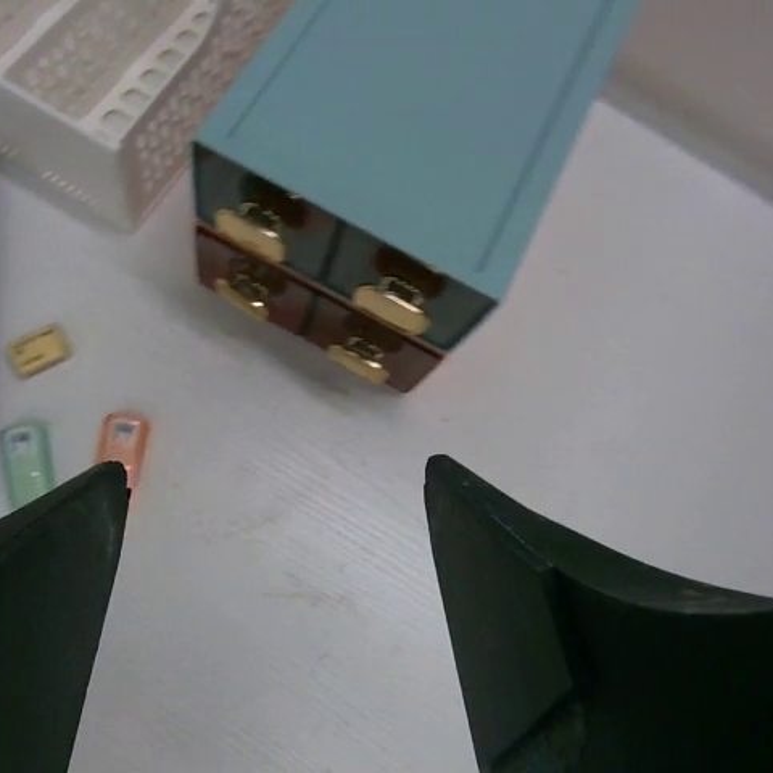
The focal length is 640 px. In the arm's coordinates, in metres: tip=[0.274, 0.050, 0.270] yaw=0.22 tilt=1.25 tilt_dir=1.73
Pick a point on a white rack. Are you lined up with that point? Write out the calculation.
White rack: pixel (92, 92)
Going straight down, the gripper lands at: (225, 572)
Offset right in the image ≈ -0.107 m
Offset up in the image ≈ 0.331 m
Image right, in the arm's axes = (cos(yaw), sin(yaw)) = (cos(0.22), sin(0.22)) = (0.976, 0.218)
Image up, in the arm's axes = (-sin(yaw), cos(yaw)) = (-0.218, 0.976)
Move = offset right * image right + offset up * image up = -0.107 * (0.976, 0.218) + 0.331 * (-0.218, 0.976) = (-0.177, 0.300) m
New position = tip + move = (0.274, 0.050) + (-0.177, 0.300) = (0.097, 0.350) m
Distance to move = sqrt((-0.177)^2 + 0.300^2) = 0.348 m
Lined up (within 0.02 m)? 0.348 >= 0.02, so no
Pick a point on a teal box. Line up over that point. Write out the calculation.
Teal box: pixel (382, 157)
Going straight down, the gripper lands at: (225, 572)
Offset right in the image ≈ 0.062 m
Offset up in the image ≈ 0.177 m
Image right, in the arm's axes = (cos(yaw), sin(yaw)) = (cos(0.22), sin(0.22)) = (0.976, 0.218)
Image up, in the arm's axes = (-sin(yaw), cos(yaw)) = (-0.218, 0.976)
Move = offset right * image right + offset up * image up = 0.062 * (0.976, 0.218) + 0.177 * (-0.218, 0.976) = (0.022, 0.186) m
New position = tip + move = (0.274, 0.050) + (0.022, 0.186) = (0.296, 0.236) m
Distance to move = sqrt(0.022^2 + 0.186^2) = 0.187 m
Lined up to begin with (within 0.02 m)? 0.187 >= 0.02, so no
